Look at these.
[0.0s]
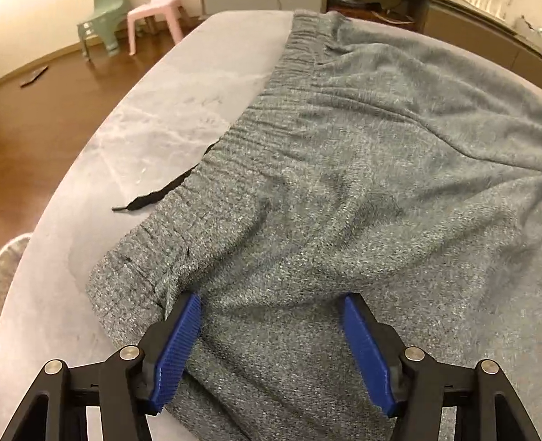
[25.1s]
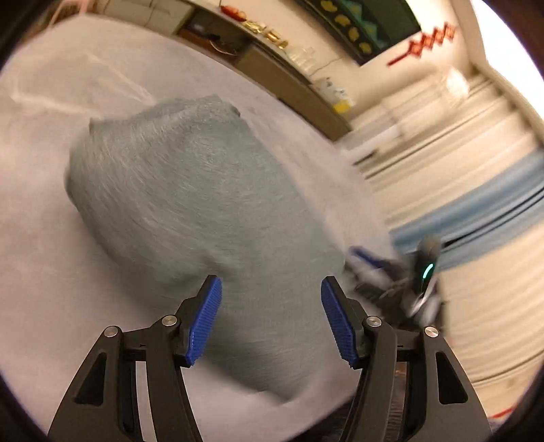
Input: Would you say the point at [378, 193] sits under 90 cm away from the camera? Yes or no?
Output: no
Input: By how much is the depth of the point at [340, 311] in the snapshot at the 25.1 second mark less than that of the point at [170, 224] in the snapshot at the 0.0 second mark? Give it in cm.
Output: 5.8 cm
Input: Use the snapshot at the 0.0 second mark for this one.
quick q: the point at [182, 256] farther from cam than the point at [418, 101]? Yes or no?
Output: no
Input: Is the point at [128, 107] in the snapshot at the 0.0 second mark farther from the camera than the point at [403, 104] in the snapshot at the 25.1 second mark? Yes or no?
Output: no
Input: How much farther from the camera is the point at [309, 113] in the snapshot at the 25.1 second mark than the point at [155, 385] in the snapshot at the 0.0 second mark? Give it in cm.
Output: 152.9 cm
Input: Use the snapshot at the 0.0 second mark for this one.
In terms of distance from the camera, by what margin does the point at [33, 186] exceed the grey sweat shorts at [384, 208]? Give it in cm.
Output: approx. 72.2 cm
